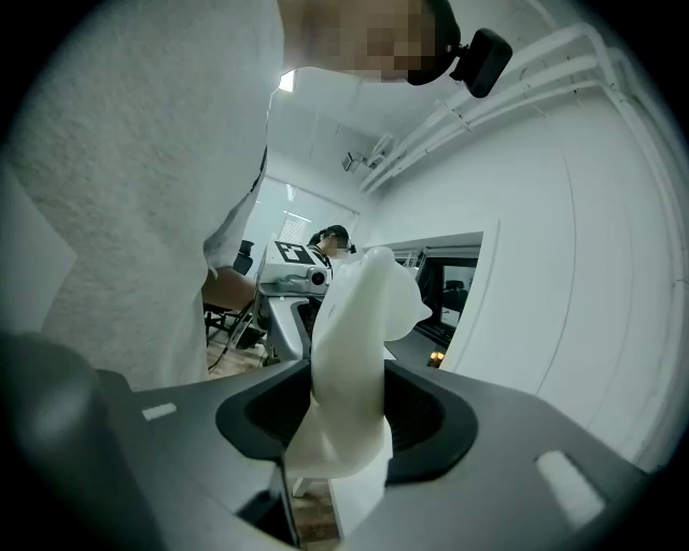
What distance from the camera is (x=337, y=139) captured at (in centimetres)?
240.3

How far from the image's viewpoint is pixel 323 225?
2.686 metres

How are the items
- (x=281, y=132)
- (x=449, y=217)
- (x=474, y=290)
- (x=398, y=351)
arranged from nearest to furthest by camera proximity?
1. (x=474, y=290)
2. (x=398, y=351)
3. (x=449, y=217)
4. (x=281, y=132)

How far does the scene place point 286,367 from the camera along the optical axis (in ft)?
0.277

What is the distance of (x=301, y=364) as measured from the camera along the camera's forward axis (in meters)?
0.091

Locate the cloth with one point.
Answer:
(351, 356)

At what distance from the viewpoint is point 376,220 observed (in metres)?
2.695

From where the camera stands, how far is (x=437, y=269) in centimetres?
159.4

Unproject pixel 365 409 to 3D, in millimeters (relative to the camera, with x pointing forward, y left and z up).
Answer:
(81, -12, -80)

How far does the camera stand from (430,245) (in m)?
1.496

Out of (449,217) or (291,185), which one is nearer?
(449,217)

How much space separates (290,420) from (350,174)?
10.378 ft

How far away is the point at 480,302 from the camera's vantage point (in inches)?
30.15

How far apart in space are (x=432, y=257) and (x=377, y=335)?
1.673 m

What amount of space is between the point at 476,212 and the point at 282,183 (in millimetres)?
2720

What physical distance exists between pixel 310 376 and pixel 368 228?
9.447 ft

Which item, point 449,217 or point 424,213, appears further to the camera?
point 424,213

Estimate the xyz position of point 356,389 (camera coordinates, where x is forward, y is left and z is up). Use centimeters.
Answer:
(8.3, -0.7, -6.5)
